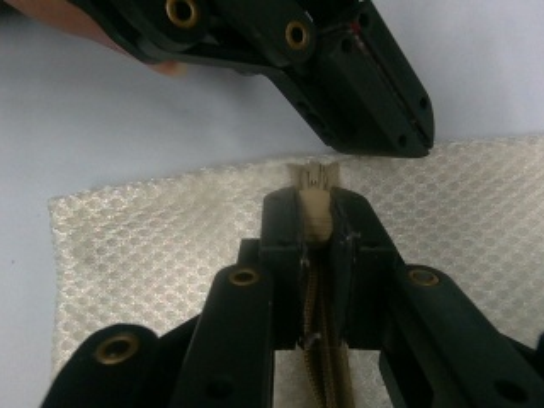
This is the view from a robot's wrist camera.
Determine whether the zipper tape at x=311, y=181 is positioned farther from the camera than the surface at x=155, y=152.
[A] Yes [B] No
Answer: B
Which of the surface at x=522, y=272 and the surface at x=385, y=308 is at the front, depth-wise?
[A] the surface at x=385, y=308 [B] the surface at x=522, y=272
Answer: A
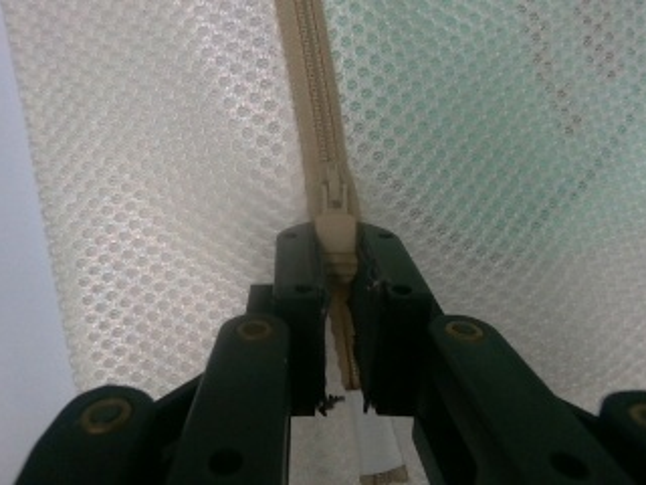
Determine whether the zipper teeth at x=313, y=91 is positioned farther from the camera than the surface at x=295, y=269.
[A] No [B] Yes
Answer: B
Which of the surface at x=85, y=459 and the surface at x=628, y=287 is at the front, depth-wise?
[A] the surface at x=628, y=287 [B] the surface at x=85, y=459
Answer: B
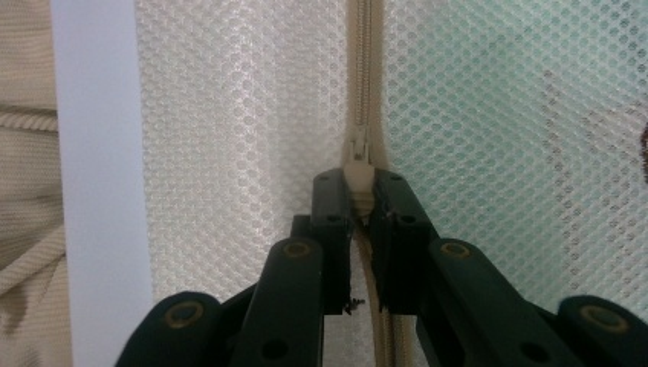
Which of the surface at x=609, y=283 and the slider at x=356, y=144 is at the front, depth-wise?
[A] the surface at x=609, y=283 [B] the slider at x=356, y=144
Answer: B
